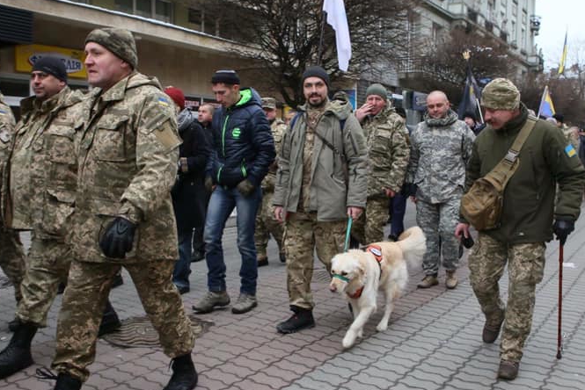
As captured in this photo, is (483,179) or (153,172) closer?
(153,172)

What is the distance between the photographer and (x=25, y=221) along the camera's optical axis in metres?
4.41

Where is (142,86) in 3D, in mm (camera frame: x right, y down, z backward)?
(-889, -643, -3414)

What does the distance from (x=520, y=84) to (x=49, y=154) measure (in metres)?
36.6

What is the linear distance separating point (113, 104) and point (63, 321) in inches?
50.6

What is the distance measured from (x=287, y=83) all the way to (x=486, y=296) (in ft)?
44.3

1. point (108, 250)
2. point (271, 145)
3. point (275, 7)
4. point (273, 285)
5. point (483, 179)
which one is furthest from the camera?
point (275, 7)

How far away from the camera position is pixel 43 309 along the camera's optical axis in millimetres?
4139

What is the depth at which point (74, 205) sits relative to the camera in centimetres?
413

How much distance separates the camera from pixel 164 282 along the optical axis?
3464 millimetres

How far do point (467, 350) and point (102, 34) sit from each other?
3.67m

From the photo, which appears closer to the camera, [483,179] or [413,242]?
[483,179]

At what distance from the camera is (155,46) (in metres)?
18.6

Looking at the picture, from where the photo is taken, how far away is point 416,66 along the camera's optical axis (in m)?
27.3

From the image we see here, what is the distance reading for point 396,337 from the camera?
5.06 meters

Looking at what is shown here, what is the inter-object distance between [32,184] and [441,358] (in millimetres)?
3437

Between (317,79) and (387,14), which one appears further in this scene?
(387,14)

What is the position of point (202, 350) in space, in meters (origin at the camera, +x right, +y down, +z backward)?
(-0.72, 1.25, -4.62)

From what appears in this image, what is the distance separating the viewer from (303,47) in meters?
15.8

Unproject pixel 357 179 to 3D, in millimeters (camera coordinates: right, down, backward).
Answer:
(569, -134, -4958)

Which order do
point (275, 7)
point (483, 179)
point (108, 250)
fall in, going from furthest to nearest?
point (275, 7)
point (483, 179)
point (108, 250)

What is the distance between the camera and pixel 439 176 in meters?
6.70

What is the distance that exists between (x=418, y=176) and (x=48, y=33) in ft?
41.6
